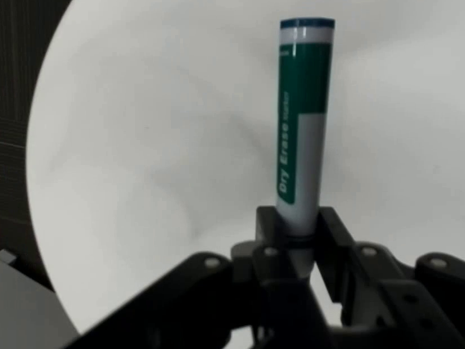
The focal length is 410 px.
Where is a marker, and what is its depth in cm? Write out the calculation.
Pixel: (305, 33)
Edge pixels: (289, 235), (308, 18)
Apparent size = √((308 - 289)² + (235 - 18)²) = 218 px
Real size ≈ 7.6 cm
Distance from the camera = focal length · real size / apparent size = 410 · 7.6 / 218 = 14.3 cm
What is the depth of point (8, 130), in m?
1.25
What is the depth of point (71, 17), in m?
0.33
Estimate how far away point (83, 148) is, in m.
0.37
